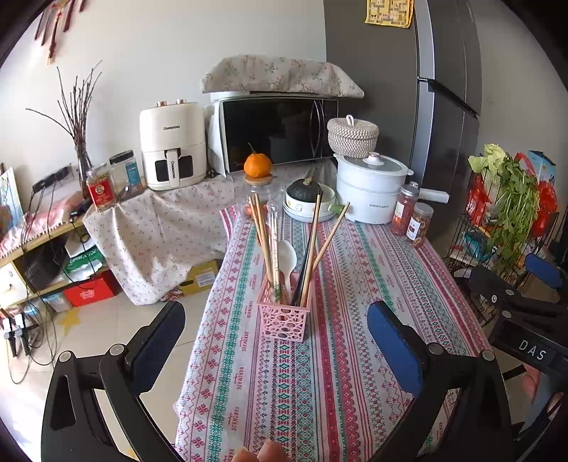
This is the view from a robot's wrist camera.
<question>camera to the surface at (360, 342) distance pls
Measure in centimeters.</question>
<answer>It's roughly 33.8 centimeters from the lens.</answer>
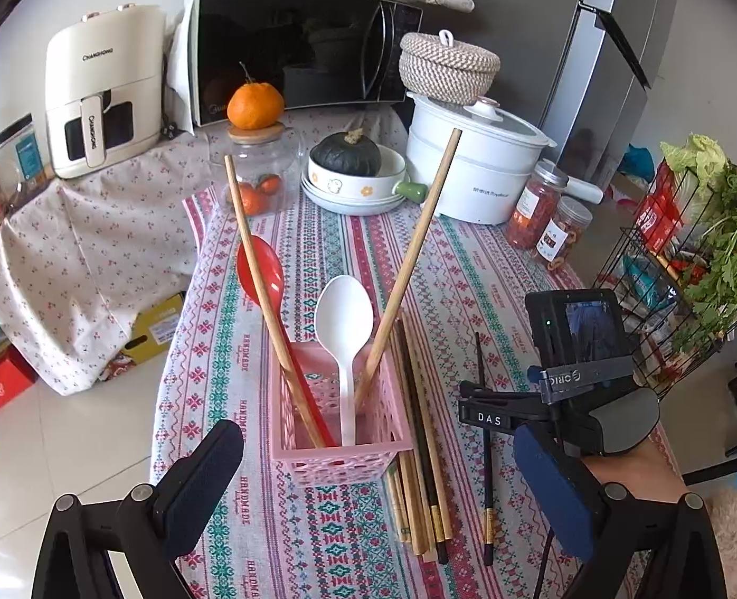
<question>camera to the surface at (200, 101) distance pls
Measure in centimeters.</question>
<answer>It's roughly 40.0 centimeters from the lens.</answer>
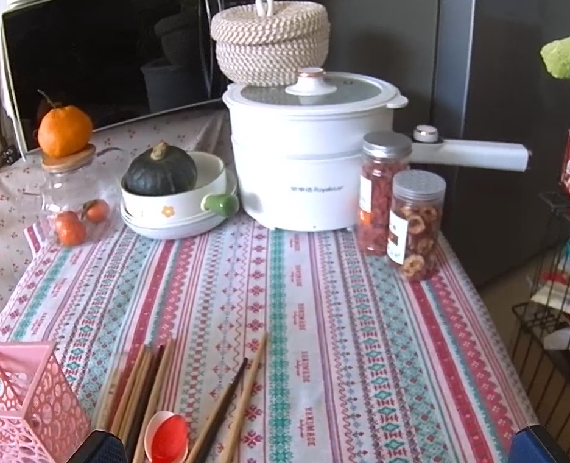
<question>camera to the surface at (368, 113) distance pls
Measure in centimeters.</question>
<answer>It's roughly 53.3 centimeters from the lens.</answer>
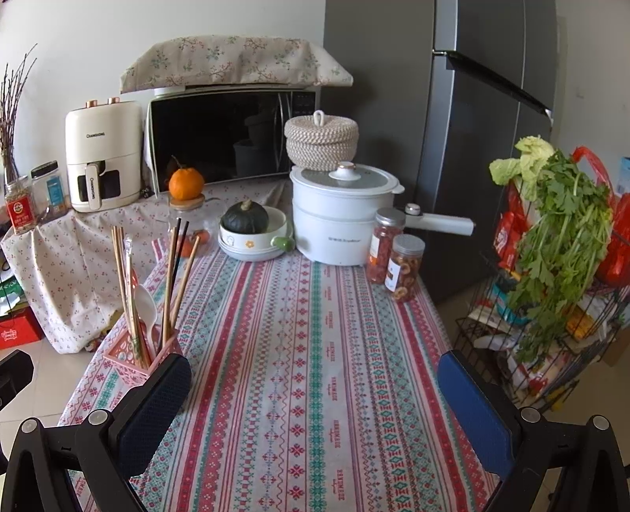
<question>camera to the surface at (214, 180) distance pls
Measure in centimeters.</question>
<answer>It's roughly 73.2 centimeters from the lens.</answer>
